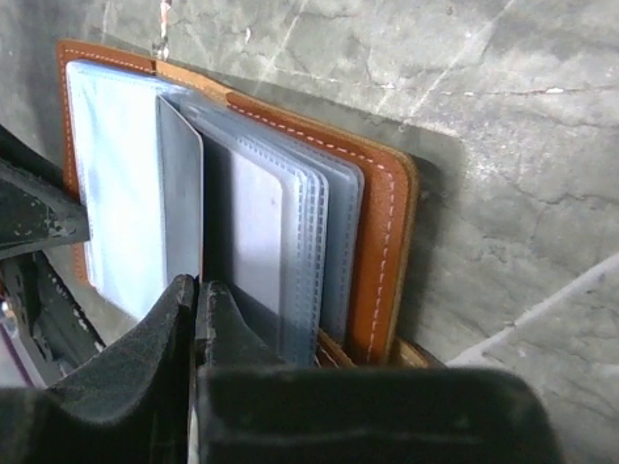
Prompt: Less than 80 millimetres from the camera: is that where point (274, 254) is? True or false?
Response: false

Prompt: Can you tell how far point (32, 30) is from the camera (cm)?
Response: ~24.6 centimetres

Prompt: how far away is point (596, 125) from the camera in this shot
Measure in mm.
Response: ~90 millimetres

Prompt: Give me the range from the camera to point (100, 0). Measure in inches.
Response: ~7.4 inches

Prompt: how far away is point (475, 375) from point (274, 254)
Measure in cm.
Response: ~9.8 centimetres

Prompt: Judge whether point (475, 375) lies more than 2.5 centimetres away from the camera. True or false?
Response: true

